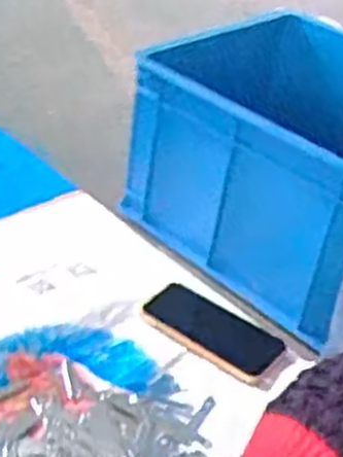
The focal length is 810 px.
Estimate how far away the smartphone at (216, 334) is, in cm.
84.0
